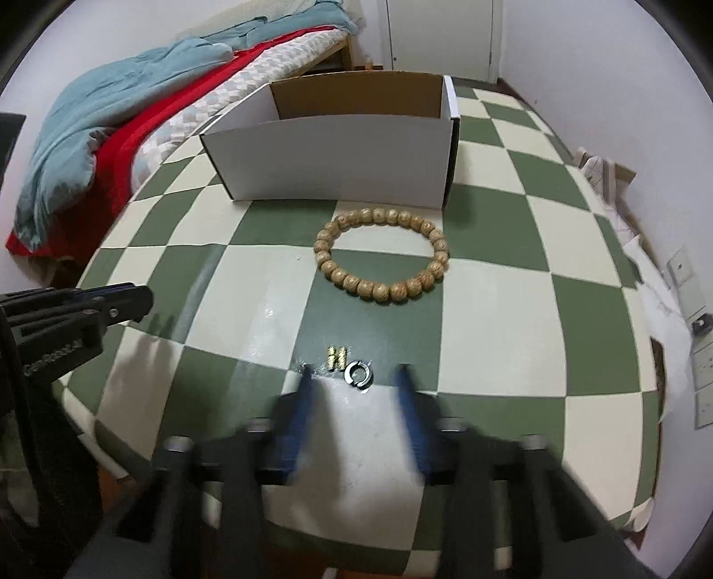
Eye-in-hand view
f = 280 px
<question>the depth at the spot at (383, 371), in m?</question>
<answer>0.133 m</answer>
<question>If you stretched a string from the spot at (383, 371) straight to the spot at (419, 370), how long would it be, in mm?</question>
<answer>18 mm</answer>
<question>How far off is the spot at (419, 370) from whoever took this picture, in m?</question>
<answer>0.131 m</answer>
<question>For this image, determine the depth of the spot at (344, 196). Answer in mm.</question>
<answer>191 mm</answer>
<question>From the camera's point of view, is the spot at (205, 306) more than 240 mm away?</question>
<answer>no</answer>
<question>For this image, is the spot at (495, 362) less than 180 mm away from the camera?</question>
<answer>yes</answer>
